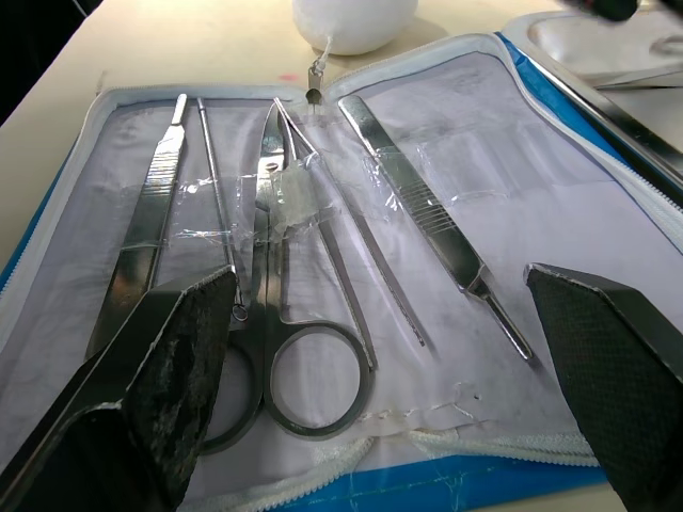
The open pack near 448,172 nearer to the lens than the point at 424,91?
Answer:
yes
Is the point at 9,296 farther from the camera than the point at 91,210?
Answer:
no
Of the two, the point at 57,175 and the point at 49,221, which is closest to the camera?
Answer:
point at 49,221
